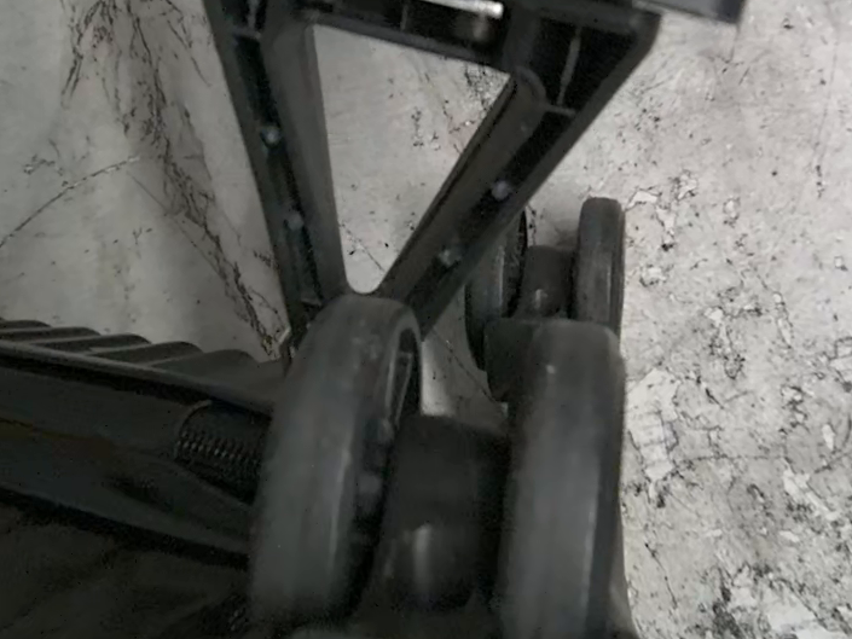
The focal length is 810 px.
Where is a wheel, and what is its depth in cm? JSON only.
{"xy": [347, 400], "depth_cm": 9.2}
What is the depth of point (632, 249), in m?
0.258
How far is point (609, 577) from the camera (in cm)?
8.3
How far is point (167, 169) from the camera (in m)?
0.292
